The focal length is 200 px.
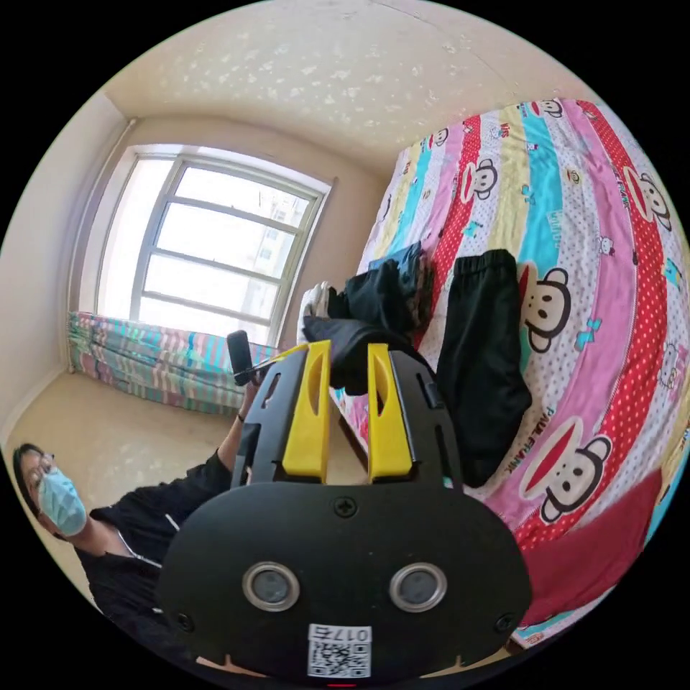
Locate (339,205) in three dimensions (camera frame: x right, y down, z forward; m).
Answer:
(-0.050, -1.050, 1.222)

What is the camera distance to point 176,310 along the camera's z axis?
50.09 inches

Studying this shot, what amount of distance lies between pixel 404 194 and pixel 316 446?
3.694ft

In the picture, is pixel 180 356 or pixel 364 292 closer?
pixel 364 292

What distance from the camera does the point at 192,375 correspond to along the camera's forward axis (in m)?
1.156

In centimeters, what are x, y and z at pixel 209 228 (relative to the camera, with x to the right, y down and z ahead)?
(-105.1, -94.7, 115.8)

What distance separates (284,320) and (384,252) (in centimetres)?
87.7

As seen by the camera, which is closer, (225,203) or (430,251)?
(430,251)

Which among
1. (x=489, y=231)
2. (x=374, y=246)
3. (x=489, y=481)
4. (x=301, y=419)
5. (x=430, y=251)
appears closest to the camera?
(x=301, y=419)

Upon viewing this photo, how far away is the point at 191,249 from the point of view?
1.159m

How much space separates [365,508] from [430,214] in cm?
88.0

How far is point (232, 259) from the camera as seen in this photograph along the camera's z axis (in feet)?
4.289

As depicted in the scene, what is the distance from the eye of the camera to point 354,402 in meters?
0.862

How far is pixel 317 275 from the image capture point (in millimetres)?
1361

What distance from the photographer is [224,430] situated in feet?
4.510

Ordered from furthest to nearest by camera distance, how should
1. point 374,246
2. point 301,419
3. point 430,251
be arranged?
point 374,246
point 430,251
point 301,419

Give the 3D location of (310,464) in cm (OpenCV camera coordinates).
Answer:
(-1.2, 3.7, 6.0)

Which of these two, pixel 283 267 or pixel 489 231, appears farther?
pixel 283 267

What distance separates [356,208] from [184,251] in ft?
4.488

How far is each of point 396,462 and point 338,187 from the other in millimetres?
1652

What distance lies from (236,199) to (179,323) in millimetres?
1091

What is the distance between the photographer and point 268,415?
75mm

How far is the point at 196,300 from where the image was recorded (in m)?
1.312
